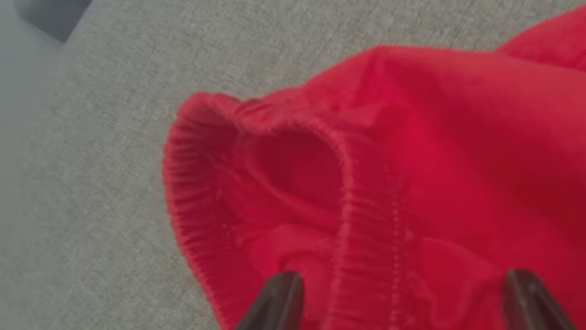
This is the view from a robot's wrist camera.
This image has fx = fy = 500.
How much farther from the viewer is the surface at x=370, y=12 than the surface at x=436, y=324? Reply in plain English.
That's about 71 mm.
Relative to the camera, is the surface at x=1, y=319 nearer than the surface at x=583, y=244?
no
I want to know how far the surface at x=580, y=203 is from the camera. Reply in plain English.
Its depth is about 98 mm.
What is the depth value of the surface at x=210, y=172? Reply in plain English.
Somewhere near 148 mm.
